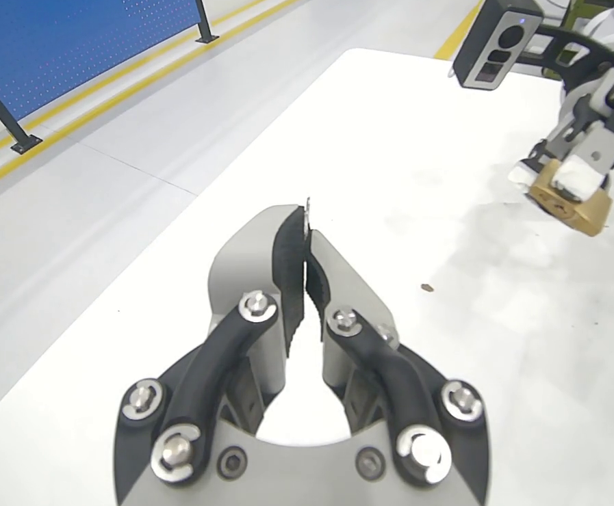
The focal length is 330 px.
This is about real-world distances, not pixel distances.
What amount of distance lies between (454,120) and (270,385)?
0.601 m

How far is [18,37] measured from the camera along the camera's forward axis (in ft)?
4.717

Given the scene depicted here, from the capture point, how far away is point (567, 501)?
0.253m

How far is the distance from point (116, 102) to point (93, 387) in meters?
2.087

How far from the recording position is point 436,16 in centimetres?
241.3

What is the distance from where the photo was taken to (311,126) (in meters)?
0.577

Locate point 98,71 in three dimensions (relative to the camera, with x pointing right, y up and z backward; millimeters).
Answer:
(-1245, 1079, -1842)

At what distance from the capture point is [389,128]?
558 mm

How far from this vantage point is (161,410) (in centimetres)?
7.1

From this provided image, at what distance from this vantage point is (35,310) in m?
1.127

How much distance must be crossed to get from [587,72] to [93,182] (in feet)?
5.757

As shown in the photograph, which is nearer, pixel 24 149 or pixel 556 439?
pixel 556 439

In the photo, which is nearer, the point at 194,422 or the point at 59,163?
the point at 194,422

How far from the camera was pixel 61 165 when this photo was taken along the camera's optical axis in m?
1.569

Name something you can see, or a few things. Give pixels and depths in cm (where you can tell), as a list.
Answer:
- thin metal key [307,214]
- padlock [571,203]: 18.1 cm

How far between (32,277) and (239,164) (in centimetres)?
116.8

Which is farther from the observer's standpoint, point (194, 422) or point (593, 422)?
point (593, 422)

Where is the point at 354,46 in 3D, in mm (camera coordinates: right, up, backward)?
(335, 1442, -2180)
